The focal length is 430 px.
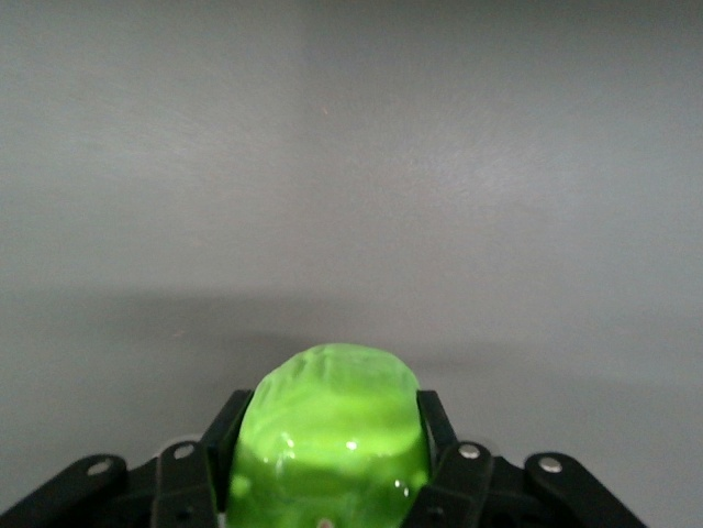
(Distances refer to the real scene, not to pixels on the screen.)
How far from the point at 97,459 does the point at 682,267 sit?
321mm

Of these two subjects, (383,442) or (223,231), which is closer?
(383,442)

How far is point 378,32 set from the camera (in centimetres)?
25.7

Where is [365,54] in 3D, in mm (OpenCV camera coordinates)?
(7, -129, 258)

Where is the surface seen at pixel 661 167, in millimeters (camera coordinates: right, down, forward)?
(192, -61, 262)

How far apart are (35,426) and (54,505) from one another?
24.8 centimetres

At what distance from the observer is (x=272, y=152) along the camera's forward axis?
0.867 ft

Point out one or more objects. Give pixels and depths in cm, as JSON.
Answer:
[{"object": "apple", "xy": [330, 424], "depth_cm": 11.9}]

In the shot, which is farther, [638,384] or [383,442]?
[638,384]

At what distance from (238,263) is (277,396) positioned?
15.4 centimetres

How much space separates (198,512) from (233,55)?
9.98 inches

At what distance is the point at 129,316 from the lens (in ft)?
0.902

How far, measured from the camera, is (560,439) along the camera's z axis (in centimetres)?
27.9

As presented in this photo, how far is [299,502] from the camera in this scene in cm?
11.2

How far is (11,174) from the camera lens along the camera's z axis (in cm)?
26.7

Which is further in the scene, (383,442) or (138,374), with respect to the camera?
(138,374)

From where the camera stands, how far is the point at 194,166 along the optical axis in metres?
0.266

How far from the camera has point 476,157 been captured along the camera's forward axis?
26.3cm
